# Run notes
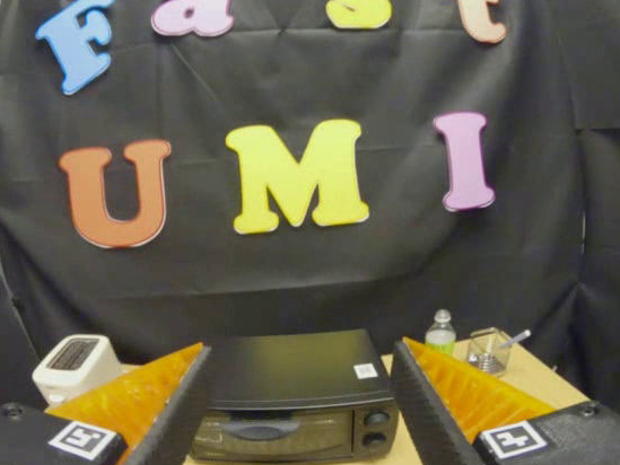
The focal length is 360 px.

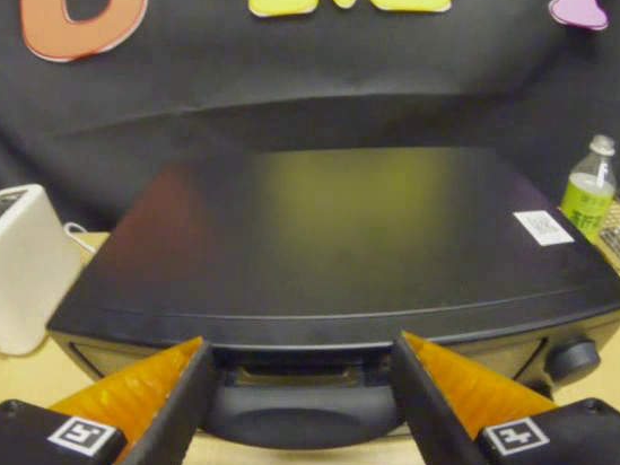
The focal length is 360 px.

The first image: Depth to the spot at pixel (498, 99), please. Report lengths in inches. About 31.7 in.
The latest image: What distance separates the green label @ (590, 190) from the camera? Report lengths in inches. About 13.5 in.
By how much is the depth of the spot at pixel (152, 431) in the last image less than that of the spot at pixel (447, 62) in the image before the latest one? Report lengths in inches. 27.9 in.
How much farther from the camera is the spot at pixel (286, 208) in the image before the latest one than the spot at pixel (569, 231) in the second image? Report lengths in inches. 24.3 in.
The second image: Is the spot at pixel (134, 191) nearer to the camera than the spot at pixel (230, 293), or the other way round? The spot at pixel (230, 293).
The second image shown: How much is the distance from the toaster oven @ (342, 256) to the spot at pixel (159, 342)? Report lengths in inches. About 4.3 in.
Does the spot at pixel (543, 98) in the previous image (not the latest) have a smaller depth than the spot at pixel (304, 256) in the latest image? Nope.
